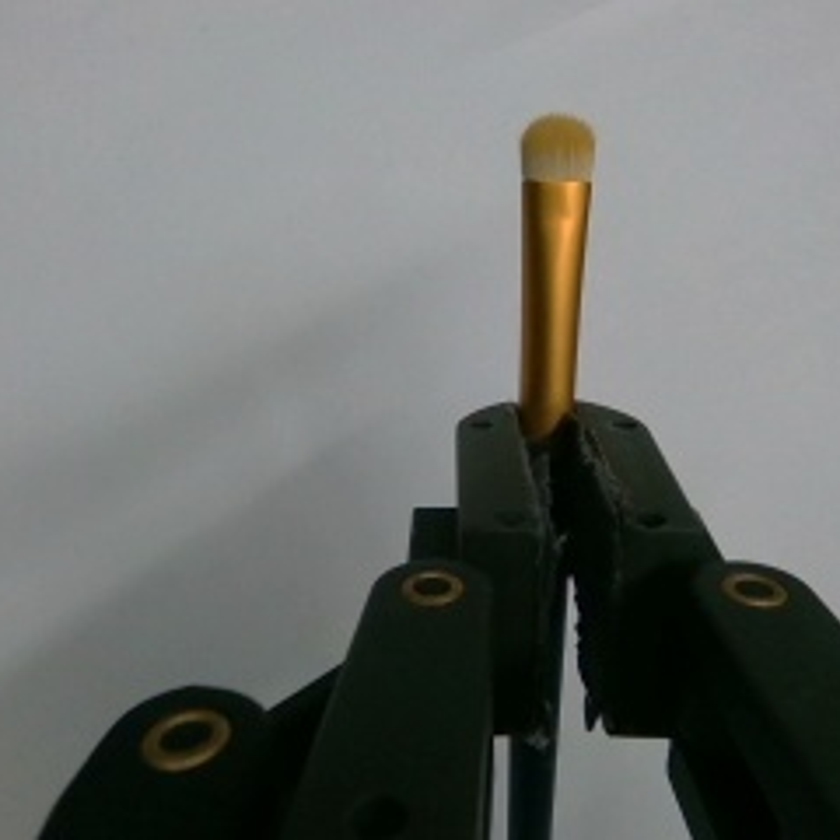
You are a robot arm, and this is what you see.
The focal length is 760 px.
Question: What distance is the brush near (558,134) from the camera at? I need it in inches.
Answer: Around 3.6 in.

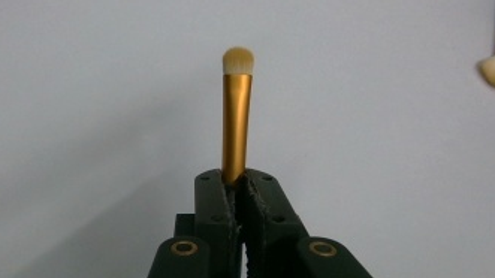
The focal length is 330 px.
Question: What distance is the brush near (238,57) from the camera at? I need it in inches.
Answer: Around 3.6 in.

